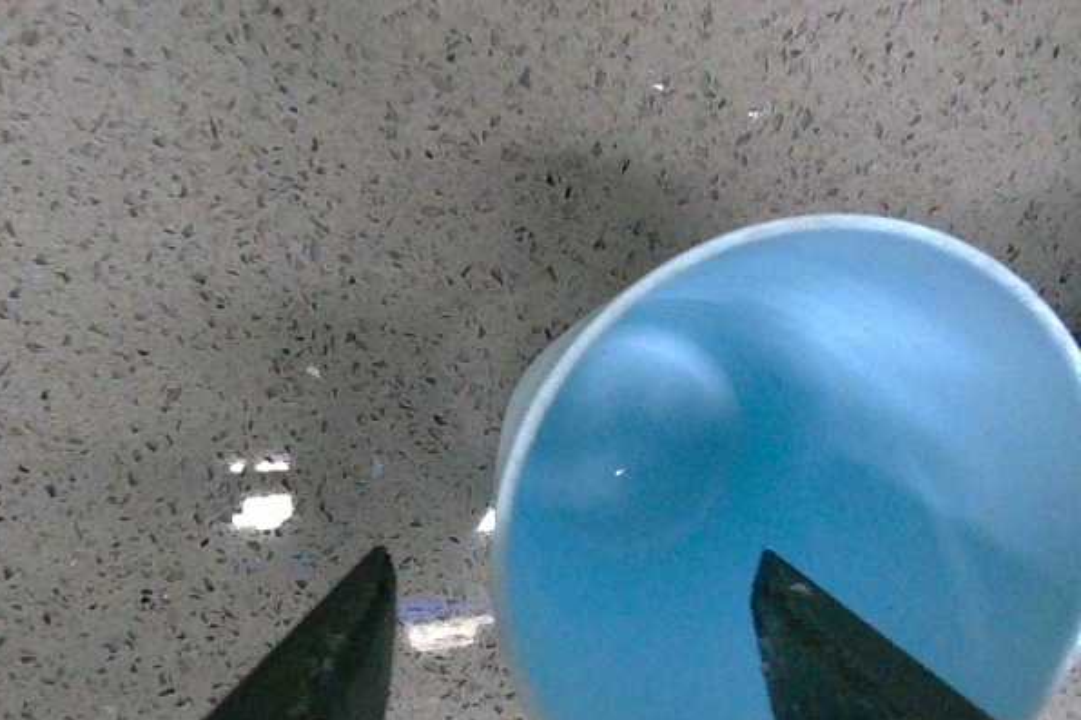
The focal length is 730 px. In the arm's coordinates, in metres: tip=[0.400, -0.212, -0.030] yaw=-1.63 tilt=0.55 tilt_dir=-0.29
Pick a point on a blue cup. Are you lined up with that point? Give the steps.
Blue cup: at (837, 390)
Spot straight below the gripper: (497, 525)
Offset right in the image ≈ 0.057 m
Offset up in the image ≈ 0.030 m
Image right, in the arm's axes = (cos(yaw), sin(yaw)) = (cos(-1.63), sin(-1.63)) = (-0.059, -0.998)
Image up, in the arm's axes = (-sin(yaw), cos(yaw)) = (0.998, -0.059)
Move = offset right * image right + offset up * image up = 0.057 * (-0.059, -0.998) + 0.030 * (0.998, -0.059) = (0.027, -0.059) m
New position = tip + move = (0.400, -0.212) + (0.027, -0.059) = (0.427, -0.271) m
Distance to move = sqrt(0.027^2 + (-0.059)^2) = 0.065 m
Lined up (within 0.02 m)? 0.065 >= 0.02, so no
